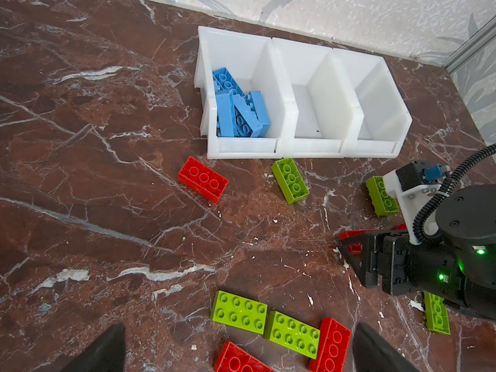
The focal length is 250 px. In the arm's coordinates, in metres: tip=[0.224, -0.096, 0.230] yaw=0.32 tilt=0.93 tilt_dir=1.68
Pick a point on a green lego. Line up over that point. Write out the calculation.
Green lego: at (285, 331)
Spot straight below the gripper: (182, 328)
Gap right in the picture ≈ 0.122 m
Gap up in the picture ≈ -0.004 m
Picture right, in the arm's axes = (cos(yaw), sin(yaw)) = (cos(0.32), sin(0.32)) = (0.949, 0.315)
Picture up, in the arm's axes = (-sin(yaw), cos(yaw)) = (-0.315, 0.949)
Move = gap right · picture right + gap up · picture up = 0.122 · (0.949, 0.315) + (-0.004) · (-0.315, 0.949) = (0.117, 0.035) m
Target = tip + move = (0.224, -0.096) + (0.117, 0.035) = (0.341, -0.061) m
Distance to move = √(0.117² + 0.035²) = 0.122 m
Already lined up (within 0.02 m)? 0.122 ≥ 0.02, so no
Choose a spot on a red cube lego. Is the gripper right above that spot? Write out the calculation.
Red cube lego: at (199, 177)
Spot straight below the gripper: (182, 328)
Gap right in the picture ≈ 0.005 m
Gap up in the picture ≈ 0.175 m
Picture right, in the arm's axes = (cos(yaw), sin(yaw)) = (cos(0.32), sin(0.32)) = (0.949, 0.315)
Picture up, in the arm's axes = (-sin(yaw), cos(yaw)) = (-0.315, 0.949)
Move = gap right · picture right + gap up · picture up = 0.005 · (0.949, 0.315) + 0.175 · (-0.315, 0.949) = (-0.050, 0.168) m
Target = tip + move = (0.224, -0.096) + (-0.050, 0.168) = (0.174, 0.072) m
Distance to move = √((-0.050)² + 0.168²) = 0.175 m
Lined up (within 0.02 m)? 0.175 ≥ 0.02, so no
